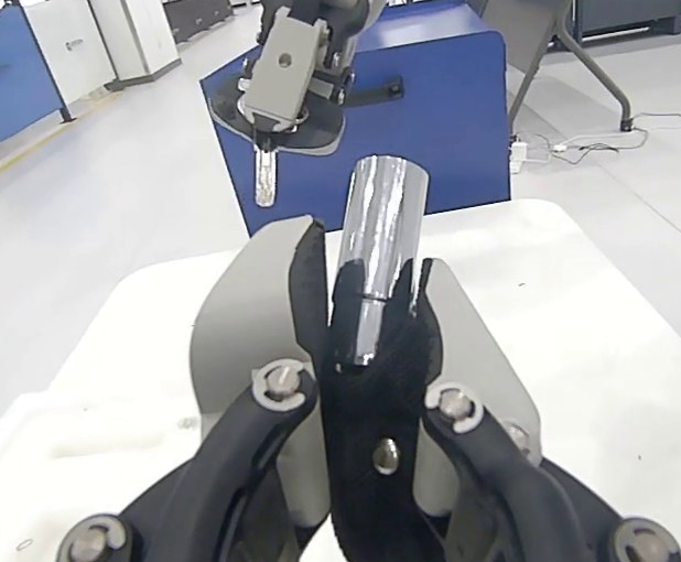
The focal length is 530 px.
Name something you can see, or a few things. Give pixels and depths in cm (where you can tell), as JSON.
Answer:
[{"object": "key", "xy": [265, 179]}, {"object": "lock", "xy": [380, 235], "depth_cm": 12.7}]

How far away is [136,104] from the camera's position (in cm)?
508.5

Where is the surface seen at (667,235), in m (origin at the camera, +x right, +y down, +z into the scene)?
(1.086, -0.152, 1.668)

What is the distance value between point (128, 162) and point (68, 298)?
5.532 feet

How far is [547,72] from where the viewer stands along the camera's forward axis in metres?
3.535

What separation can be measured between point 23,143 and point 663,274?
497.8 cm

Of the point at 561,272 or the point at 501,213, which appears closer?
the point at 561,272

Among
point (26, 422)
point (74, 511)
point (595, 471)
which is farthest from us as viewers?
point (26, 422)

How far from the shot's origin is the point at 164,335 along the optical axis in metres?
0.592

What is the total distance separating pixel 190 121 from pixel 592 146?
295.8 cm

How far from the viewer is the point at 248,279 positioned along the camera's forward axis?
0.357 ft

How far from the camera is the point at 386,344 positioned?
4.53 inches

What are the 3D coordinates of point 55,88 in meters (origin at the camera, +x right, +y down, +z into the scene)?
(-2.633, -1.778, 4.936)

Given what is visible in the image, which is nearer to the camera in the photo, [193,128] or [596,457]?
[596,457]

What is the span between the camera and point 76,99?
5229 millimetres

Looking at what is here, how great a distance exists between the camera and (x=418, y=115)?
688 millimetres

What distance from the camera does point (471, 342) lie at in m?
0.105

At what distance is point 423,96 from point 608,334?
38.8cm
